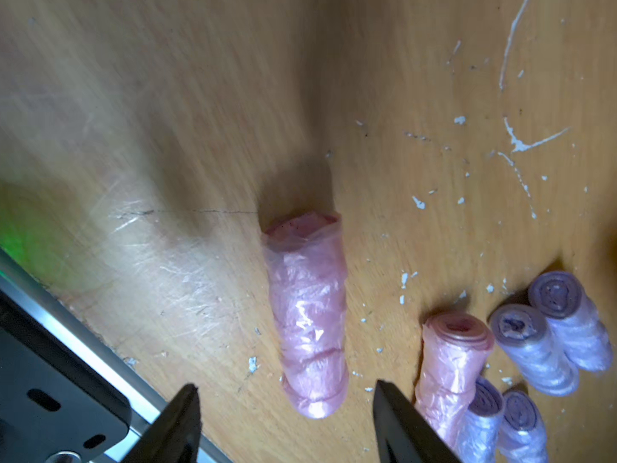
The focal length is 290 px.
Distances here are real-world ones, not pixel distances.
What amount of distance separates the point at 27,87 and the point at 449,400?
0.279 m

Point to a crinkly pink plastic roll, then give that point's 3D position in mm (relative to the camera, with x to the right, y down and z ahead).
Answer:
[308,321], at (-1, 40, 136)

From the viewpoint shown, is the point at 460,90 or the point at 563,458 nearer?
the point at 460,90

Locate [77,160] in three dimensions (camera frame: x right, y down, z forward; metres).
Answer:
(-0.092, -0.026, 0.106)

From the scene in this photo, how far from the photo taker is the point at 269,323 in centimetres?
16.8

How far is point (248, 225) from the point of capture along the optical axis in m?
0.141

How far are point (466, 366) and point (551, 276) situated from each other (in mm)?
109

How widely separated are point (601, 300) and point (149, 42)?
0.408 meters

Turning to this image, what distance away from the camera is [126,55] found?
0.101 m

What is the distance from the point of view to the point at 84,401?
0.130 metres

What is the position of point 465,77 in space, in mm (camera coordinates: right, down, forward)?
(80, -75, 157)

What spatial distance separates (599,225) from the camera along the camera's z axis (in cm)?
24.8

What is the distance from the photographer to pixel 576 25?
0.171 m

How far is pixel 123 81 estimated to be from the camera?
104 millimetres

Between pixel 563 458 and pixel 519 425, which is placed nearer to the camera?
pixel 519 425

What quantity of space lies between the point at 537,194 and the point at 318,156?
0.538 ft

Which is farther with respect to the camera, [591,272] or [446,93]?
[591,272]

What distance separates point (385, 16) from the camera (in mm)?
131
